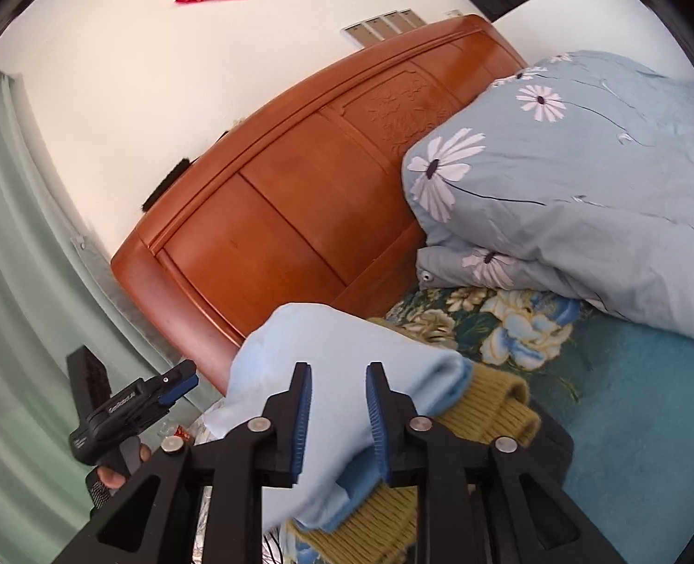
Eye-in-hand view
Need depth of pixel (177, 101) from the camera. Tell me briefly. -> 649 millimeters from the camera.
Determine the distance from pixel (451, 106) to pixel (108, 394). Tell me briefly. -> About 1004 millimeters, straight-line.
How far off is pixel (332, 182) from whoever took this picture? Tell me briefly. -> 650 millimeters from the camera.
Estimate the camera's range to pixel (108, 394). Answer in a sentence. -> It's 220 millimeters away.
Is it pixel (153, 302) or pixel (451, 106) that's farther from the camera? Tell me briefly. -> Pixel (451, 106), by depth.
What distance is there between pixel (559, 257) and pixel (193, 339)? Answer in a sentence. -> That's roughly 778 millimeters.
